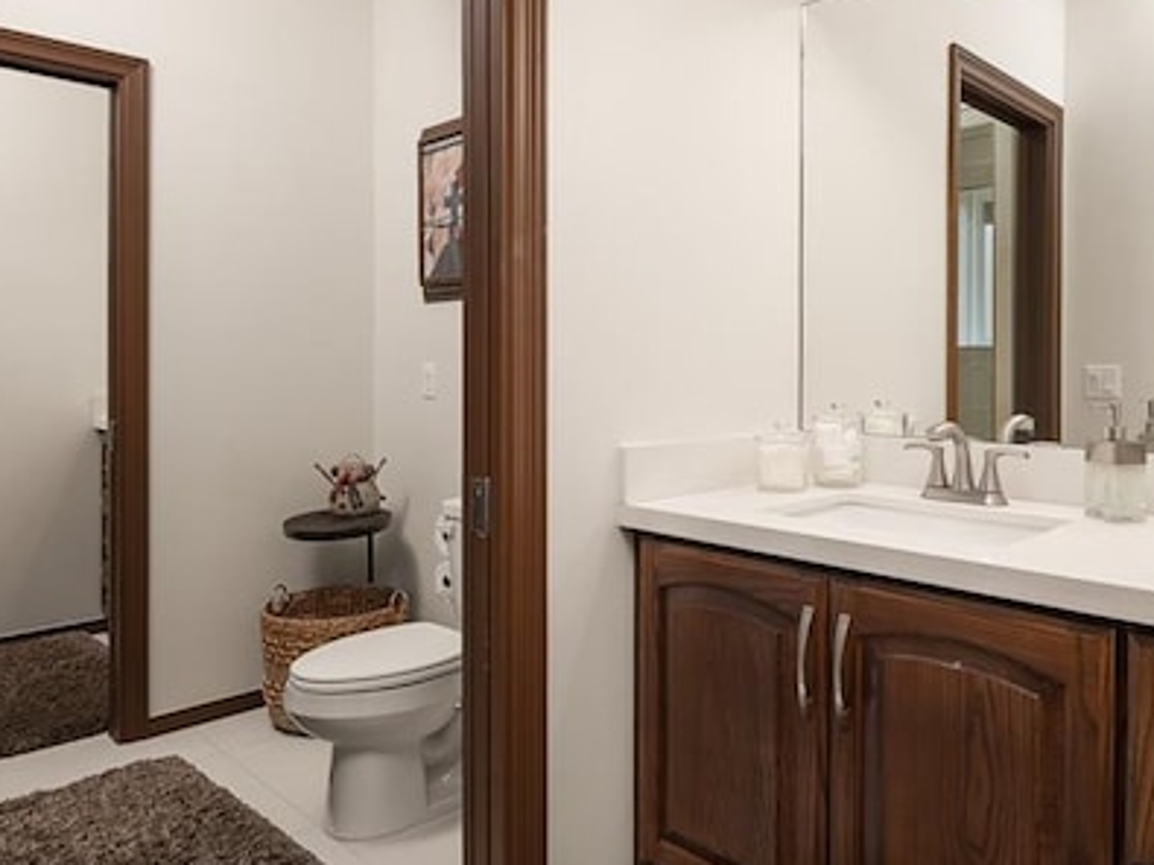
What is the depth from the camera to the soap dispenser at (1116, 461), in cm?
150.8
